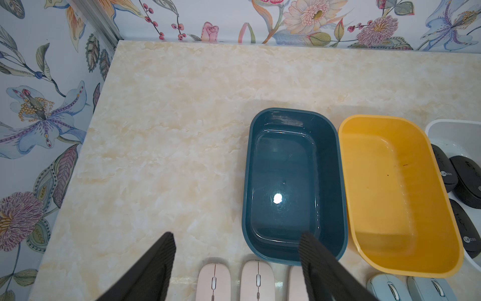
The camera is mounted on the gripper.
Operator: Pick the dark teal box at x=291, y=182 as your reference: is the pink mice at x=213, y=281 to the left or to the right in the frame?
Robot: left
Operator: Answer up or down. In the frame, which way is the dark teal box at x=291, y=182 from the pink mice at x=213, y=281?
Robot: up
Operator: If the gripper moves 20 centimeters straight forward, do its fingertips overshoot the position level with the pink mice at x=213, y=281? Answer yes or no.
Robot: yes
